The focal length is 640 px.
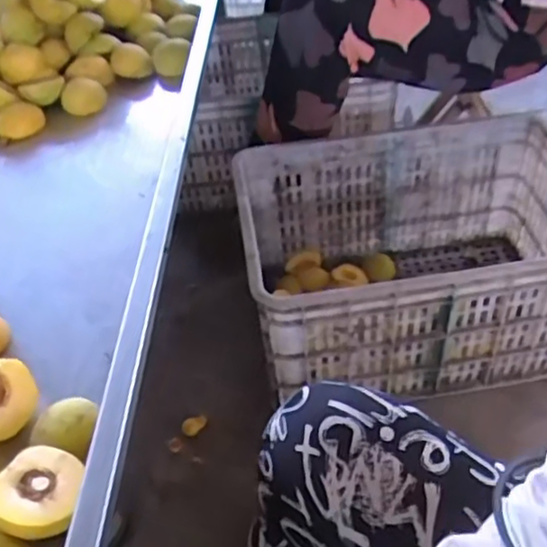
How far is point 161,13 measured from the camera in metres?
1.123

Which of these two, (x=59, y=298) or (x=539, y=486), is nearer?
(x=539, y=486)

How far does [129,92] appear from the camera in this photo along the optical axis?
3.176 ft

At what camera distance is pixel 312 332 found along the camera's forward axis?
86.4cm

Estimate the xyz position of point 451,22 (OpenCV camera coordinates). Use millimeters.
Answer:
(312, -441, 1122)

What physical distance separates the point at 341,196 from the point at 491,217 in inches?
12.03

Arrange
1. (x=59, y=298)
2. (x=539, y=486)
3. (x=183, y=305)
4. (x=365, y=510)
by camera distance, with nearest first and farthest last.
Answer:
(x=539, y=486), (x=365, y=510), (x=59, y=298), (x=183, y=305)

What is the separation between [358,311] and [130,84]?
48.0 cm

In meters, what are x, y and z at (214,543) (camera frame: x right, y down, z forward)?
(-0.079, 0.365, 0.871)

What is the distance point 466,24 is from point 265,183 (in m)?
0.453

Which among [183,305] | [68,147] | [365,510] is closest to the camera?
[365,510]

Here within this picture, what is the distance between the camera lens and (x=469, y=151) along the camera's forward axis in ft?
3.681

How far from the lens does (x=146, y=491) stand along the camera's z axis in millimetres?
917

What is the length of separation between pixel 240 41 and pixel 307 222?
56.5 centimetres

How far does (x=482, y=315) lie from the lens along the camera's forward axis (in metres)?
0.878

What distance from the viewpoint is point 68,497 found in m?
0.464

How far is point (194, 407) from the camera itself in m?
1.011

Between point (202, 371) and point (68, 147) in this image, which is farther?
point (202, 371)

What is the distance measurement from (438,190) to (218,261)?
443 mm

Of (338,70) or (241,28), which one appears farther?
(241,28)

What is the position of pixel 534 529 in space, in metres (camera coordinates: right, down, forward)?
(0.133, 0.130, 0.320)

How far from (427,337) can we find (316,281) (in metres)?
0.307

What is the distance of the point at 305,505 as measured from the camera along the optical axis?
1.496ft
